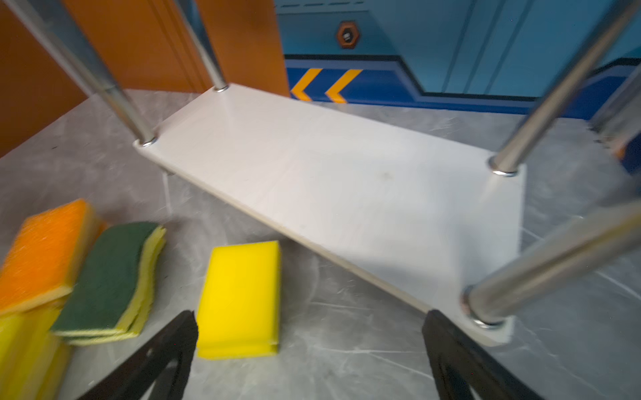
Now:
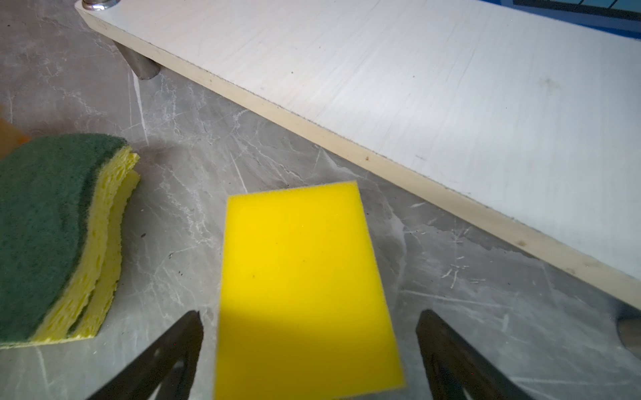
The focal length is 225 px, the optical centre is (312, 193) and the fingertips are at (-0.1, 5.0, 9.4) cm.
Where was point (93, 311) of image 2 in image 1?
[139, 320]
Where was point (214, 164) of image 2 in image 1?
[209, 229]
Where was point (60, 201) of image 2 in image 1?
[127, 259]
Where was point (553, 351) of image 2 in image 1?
[395, 334]
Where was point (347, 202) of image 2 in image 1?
[270, 252]
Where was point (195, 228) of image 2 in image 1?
[195, 271]
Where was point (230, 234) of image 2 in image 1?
[210, 272]
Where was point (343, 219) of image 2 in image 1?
[264, 261]
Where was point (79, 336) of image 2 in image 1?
[132, 334]
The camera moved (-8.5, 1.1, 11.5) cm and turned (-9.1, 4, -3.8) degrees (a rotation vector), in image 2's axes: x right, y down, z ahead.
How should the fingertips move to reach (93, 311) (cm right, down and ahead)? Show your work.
Same point in image 1: (139, 320)
Lens distortion: small, but non-square pixels can throw off triangulation
Estimated depth ≈ 13.3 cm
Right of the camera ≈ -13.0 cm
Down from the camera ≈ 6.6 cm
Offset = (right, down, depth) - fingertips = (-13.0, 6.6, 13.3) - (-0.1, 5.0, 9.4) = (-12.9, 1.6, 3.9) cm
If I closed now, would that point be between the fingertips? no
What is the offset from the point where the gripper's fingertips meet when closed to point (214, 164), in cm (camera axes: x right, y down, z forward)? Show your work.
Same point in image 1: (209, 229)
Lens distortion: small
Corrected for the turn = (209, 229) rotated by (9.1, -4, 3.8) degrees = (189, 186)
Shift in x = 189 - 214 = -25 px
Pixels from centre = 189 - 312 = -123 px
Depth = (focal length · move right - pixels from centre · move ahead) / shift = (225 · (-8.5) - (-123) · 11.5) / (-25) = (-1912.5 - (-1414.5)) / (-25) = -498 / (-25) = 19.9 cm
Right of the camera = (x - centre x) · depth / focal length = (214 - 312) · 19.9 / 225 = -8.7 cm
Down from the camera = (y - centre y) · depth / focal length = (164 - 193) · 19.9 / 225 = -2.6 cm
Offset = (right, down, depth) - fingertips = (-8.7, -2.6, 19.9) - (-0.1, 5.0, 9.4) = (-8.6, -7.6, 10.5) cm
If I closed now, would that point be between the fingertips? no
